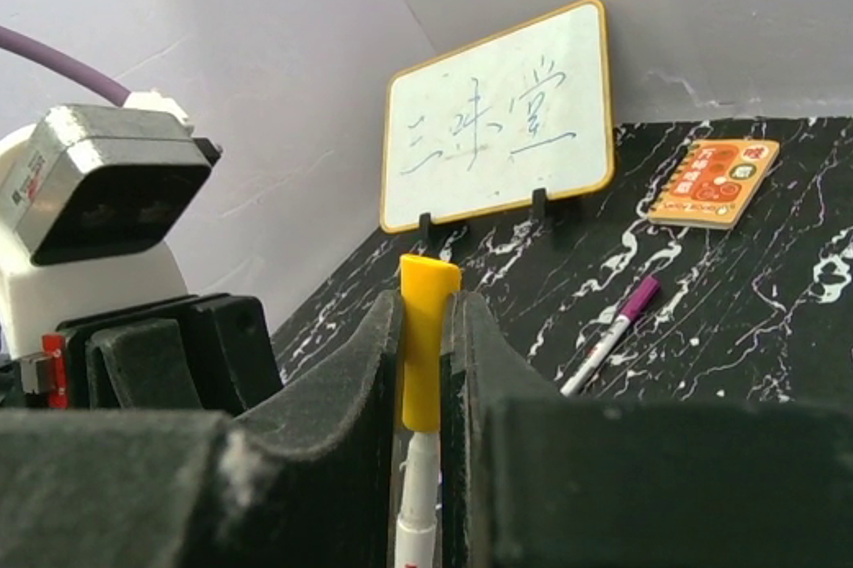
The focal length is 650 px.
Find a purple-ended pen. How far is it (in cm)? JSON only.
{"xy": [637, 302], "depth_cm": 48.7}
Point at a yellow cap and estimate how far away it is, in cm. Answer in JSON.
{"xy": [426, 280], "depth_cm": 14.3}
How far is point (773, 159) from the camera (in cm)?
54.0
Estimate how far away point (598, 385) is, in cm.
45.9
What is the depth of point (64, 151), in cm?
16.0
